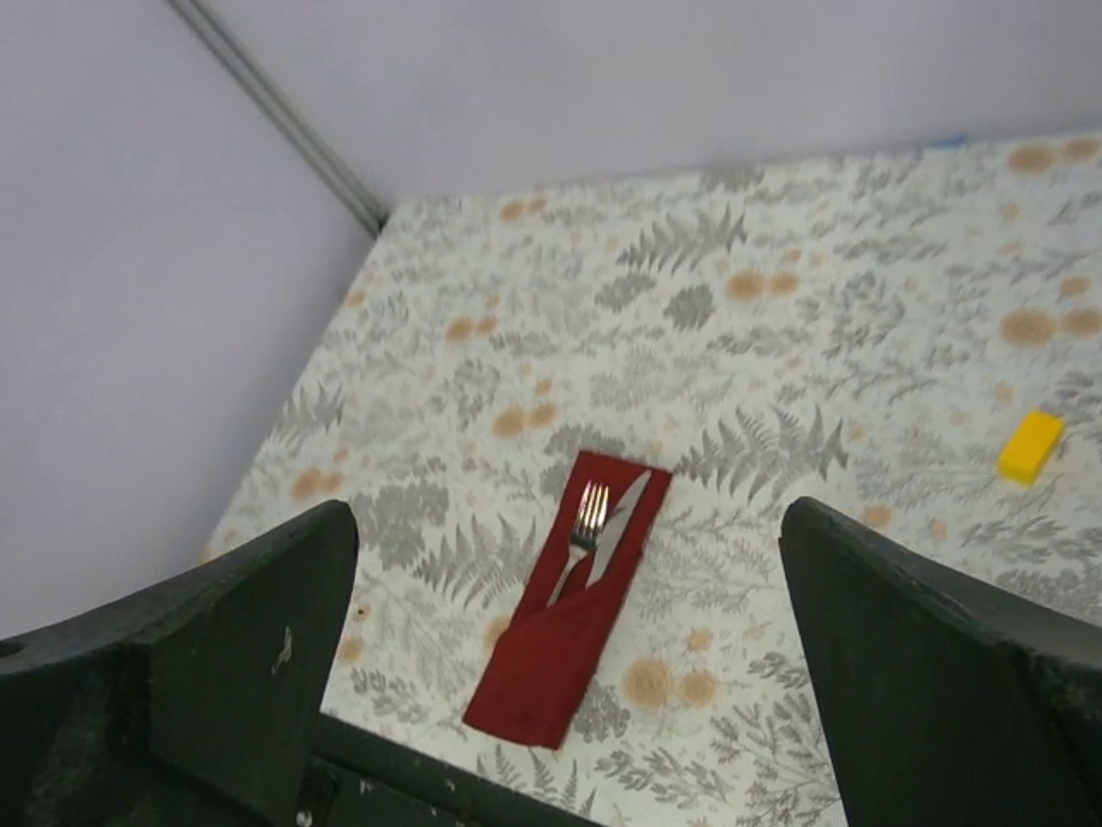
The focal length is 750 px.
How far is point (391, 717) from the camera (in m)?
0.685
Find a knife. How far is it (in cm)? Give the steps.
Position in the image: (622, 512)
Edge pixels: (587, 587), (639, 476)
Size in the image = sqrt((639 - 587)^2 + (587 - 476)^2) = 123 px
Physical size ≈ 11.0 cm
Distance = focal length * physical size / size in the image = 750 * 11.0 / 123 = 67.1 cm
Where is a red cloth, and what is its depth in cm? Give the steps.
Position in the image: (551, 641)
Edge pixels: (508, 739), (630, 461)
Size in the image = sqrt((630 - 508)^2 + (739 - 461)^2) = 304 px
Physical size ≈ 26.1 cm
Distance = focal length * physical size / size in the image = 750 * 26.1 / 304 = 64.4 cm
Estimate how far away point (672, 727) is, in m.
0.576
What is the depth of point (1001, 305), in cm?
64.1
